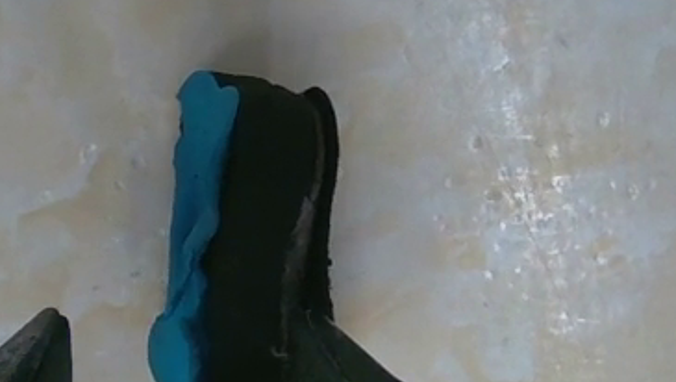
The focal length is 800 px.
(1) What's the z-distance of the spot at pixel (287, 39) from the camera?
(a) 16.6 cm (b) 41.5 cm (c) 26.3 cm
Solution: (a) 16.6 cm
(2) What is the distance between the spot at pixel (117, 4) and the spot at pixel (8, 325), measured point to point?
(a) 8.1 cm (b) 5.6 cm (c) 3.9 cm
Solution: (a) 8.1 cm
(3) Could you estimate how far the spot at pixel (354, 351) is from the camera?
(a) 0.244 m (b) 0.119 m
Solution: (b) 0.119 m
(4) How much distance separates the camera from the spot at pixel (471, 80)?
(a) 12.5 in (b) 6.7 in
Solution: (b) 6.7 in
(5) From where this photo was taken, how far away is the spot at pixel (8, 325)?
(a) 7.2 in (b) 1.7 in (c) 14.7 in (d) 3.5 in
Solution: (a) 7.2 in
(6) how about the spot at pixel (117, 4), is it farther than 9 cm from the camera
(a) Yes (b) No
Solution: (a) Yes
